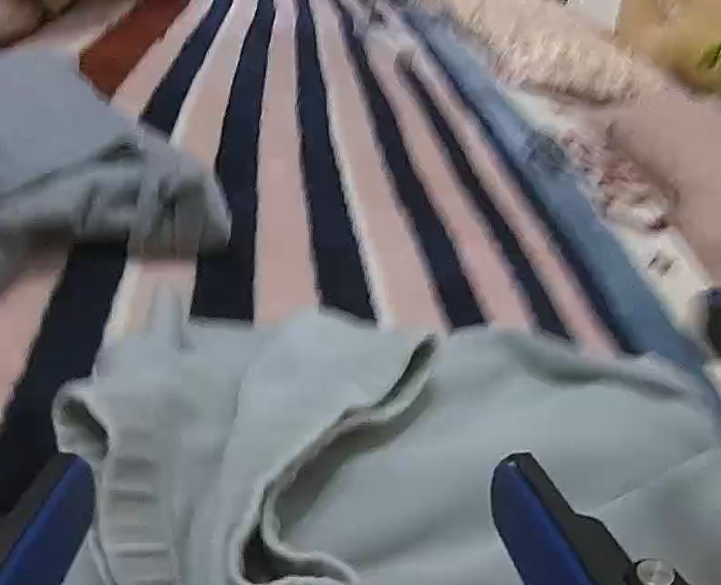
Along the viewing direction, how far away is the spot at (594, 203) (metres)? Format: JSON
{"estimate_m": 0.54}
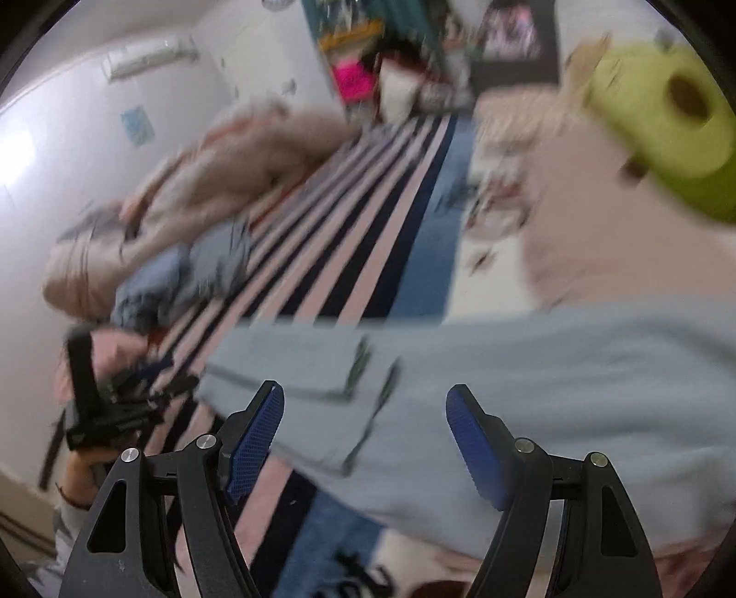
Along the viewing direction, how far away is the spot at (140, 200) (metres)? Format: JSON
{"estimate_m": 0.63}
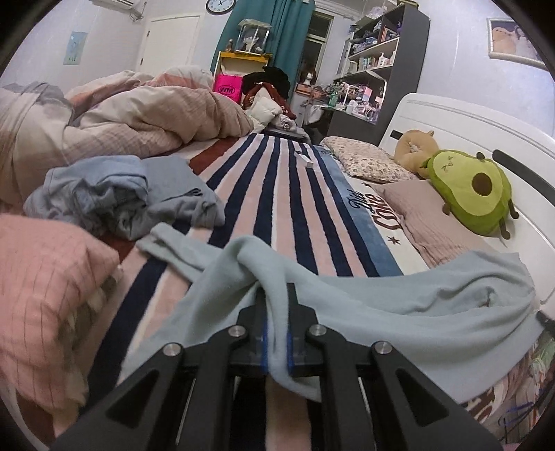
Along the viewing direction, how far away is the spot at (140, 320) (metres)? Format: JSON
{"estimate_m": 0.18}
